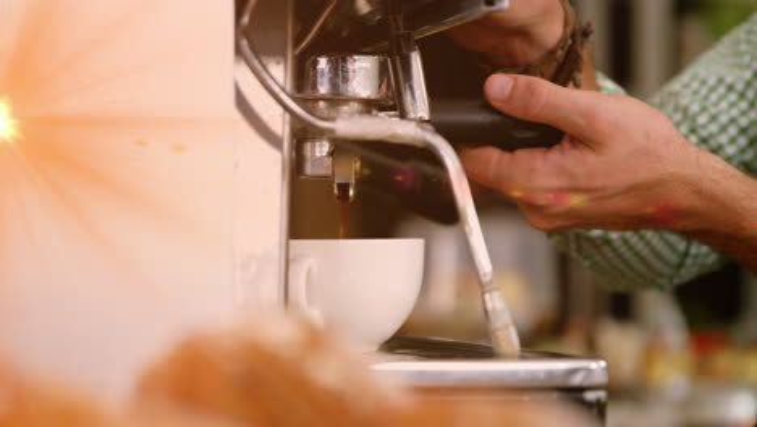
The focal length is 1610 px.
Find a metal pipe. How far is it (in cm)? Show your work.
Pixel: (465, 211)
Opposite edges: (390, 118), (520, 351)
Size in pixels = sqrt((520 - 390)^2 + (351 - 118)^2) = 267 px
Real size: about 17.3 cm
Distance from the camera = focal length * real size / size in pixels = 1610 * 17.3 / 267 = 104.3 cm
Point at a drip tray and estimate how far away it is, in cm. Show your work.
Pixel: (494, 374)
Opposite edges: (377, 359), (605, 388)
Size in pixels = sqrt((605 - 377)^2 + (388 - 359)^2) = 230 px
Real size: about 14.6 cm
Distance from the camera = focal length * real size / size in pixels = 1610 * 14.6 / 230 = 102.2 cm
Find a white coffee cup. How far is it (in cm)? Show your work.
Pixel: (356, 285)
Opposite edges: (290, 280), (419, 290)
Size in pixels = sqrt((419 - 290)^2 + (290 - 280)^2) = 129 px
Real size: about 8.9 cm
Distance from the camera = focal length * real size / size in pixels = 1610 * 8.9 / 129 = 111.1 cm
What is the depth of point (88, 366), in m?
0.904
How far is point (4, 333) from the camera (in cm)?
89.2
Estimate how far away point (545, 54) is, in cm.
134.1
